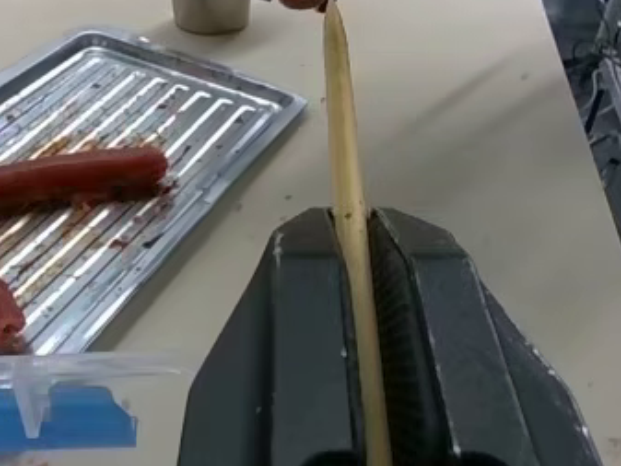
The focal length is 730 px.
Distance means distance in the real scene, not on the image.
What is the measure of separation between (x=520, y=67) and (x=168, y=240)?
0.826ft

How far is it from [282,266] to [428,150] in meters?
0.268

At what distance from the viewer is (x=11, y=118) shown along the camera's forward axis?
13.22 inches

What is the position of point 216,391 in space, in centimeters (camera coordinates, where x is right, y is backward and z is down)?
(-0.9, -6.7, 1.4)

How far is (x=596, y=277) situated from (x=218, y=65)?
0.212m

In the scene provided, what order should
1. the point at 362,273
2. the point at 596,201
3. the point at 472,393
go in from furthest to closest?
the point at 596,201 → the point at 362,273 → the point at 472,393

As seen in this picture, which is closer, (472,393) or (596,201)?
(472,393)

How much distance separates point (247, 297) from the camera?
7.7 cm

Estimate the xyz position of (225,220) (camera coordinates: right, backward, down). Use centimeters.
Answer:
(-3.3, -28.4, -0.5)

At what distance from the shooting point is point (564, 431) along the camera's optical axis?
2.51 inches

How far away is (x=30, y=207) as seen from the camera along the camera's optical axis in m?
0.286

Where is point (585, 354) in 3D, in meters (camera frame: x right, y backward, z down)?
(0.091, -0.245, 0.040)

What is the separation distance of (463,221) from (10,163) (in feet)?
0.633

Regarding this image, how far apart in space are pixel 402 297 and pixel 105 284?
195 millimetres

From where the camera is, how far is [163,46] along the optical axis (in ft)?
1.260

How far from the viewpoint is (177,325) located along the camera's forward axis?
0.238 meters

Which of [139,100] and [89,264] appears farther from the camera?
[139,100]

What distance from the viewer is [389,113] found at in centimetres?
36.0

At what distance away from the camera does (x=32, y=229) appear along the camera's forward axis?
27.5cm

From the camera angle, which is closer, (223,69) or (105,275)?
(105,275)

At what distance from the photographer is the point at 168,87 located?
36.2 centimetres

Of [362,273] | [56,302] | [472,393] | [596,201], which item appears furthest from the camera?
[596,201]

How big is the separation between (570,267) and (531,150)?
3.31 inches
